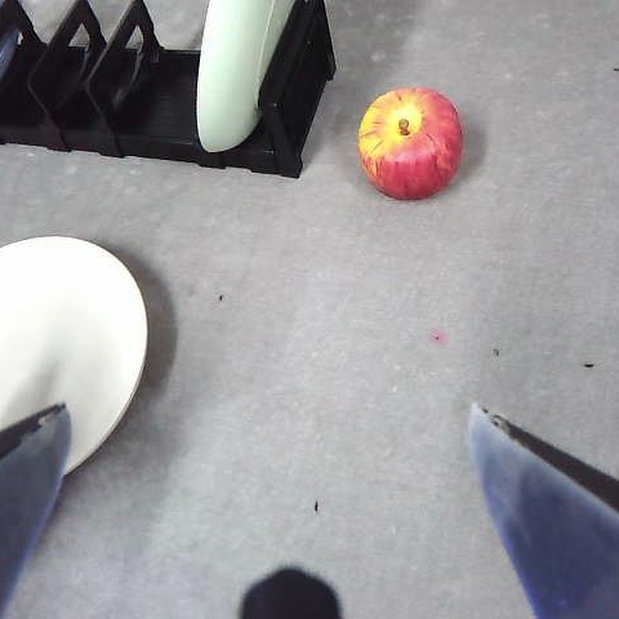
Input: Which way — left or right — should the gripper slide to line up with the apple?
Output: right
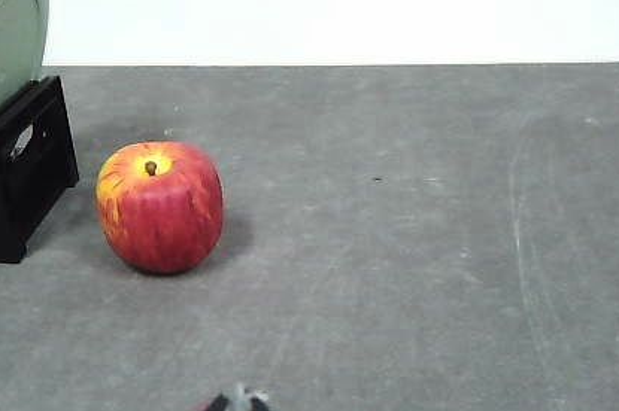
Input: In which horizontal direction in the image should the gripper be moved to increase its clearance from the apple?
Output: right
